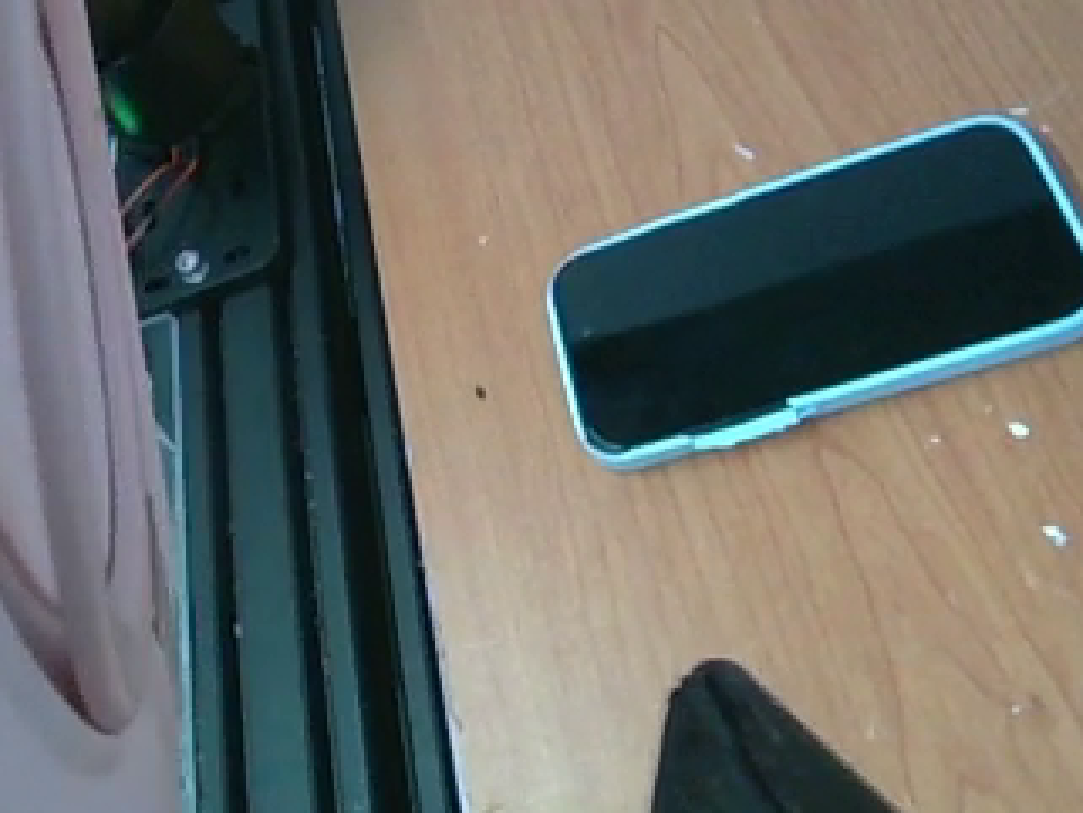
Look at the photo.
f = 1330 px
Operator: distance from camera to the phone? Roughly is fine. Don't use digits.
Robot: Thirty-eight centimetres.
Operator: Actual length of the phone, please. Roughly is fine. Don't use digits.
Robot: Fifteen centimetres.
